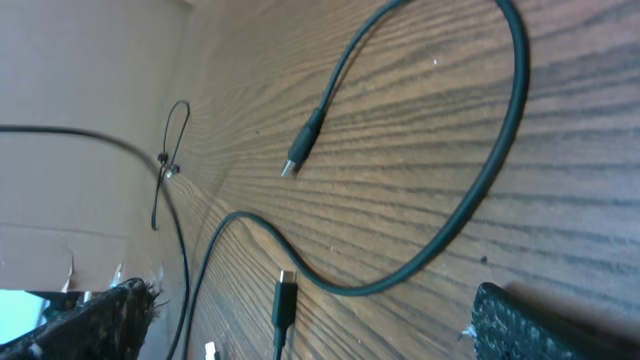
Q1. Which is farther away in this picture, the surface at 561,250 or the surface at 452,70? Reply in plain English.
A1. Of the surface at 561,250 and the surface at 452,70, the more distant from the viewpoint is the surface at 452,70.

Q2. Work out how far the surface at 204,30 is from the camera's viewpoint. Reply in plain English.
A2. The estimated depth of the surface at 204,30 from the camera is 63.3 cm.

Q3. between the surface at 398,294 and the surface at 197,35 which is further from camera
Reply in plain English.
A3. Of the pair the surface at 398,294 and the surface at 197,35, the one farther out is the surface at 197,35.

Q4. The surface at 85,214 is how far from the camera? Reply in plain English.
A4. Looking through the camera, the surface at 85,214 is about 84.4 cm away.

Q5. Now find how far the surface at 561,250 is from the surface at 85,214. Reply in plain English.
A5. In the real scene, the surface at 85,214 and the surface at 561,250 are separated by 101.6 cm, point to point.

